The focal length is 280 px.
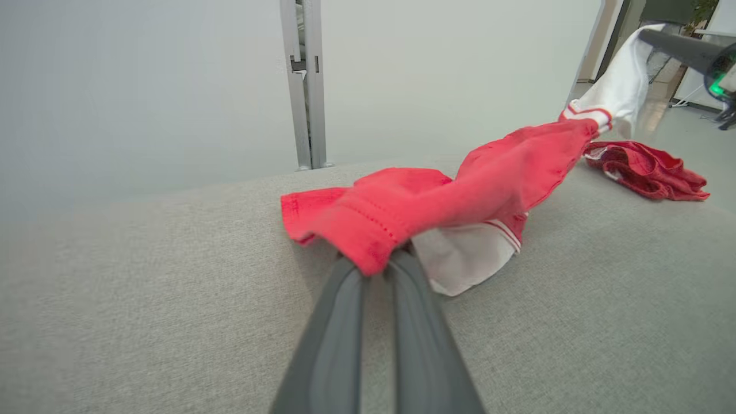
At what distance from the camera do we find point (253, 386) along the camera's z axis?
177 millimetres

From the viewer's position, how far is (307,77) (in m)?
0.639

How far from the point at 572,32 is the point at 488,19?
1.258 ft

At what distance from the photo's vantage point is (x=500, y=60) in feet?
2.758

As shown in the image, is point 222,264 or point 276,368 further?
point 222,264

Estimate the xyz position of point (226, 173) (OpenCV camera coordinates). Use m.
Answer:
(-0.341, -0.053, 0.661)

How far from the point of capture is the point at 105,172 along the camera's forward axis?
0.552 meters

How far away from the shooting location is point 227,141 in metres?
0.629

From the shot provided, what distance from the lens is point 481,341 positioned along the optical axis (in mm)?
210

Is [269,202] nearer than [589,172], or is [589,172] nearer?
[269,202]

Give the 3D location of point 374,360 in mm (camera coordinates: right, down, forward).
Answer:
(3, 112, 188)

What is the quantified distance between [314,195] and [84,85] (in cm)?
51.3

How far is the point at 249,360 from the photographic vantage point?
0.621 feet

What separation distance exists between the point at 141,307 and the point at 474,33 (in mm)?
893

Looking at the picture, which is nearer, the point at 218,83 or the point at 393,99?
the point at 218,83

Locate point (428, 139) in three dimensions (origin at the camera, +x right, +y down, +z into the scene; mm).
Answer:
(182, -175, 868)

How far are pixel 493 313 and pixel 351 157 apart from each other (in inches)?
24.13

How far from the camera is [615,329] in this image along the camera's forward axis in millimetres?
224

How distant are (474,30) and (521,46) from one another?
0.202 m

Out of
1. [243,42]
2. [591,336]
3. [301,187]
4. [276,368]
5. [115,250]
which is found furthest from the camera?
[243,42]

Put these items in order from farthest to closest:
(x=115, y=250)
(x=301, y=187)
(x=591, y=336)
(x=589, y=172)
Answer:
(x=589, y=172) > (x=301, y=187) > (x=115, y=250) > (x=591, y=336)

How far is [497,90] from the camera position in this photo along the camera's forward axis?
2.932 ft

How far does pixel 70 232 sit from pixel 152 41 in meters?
0.382
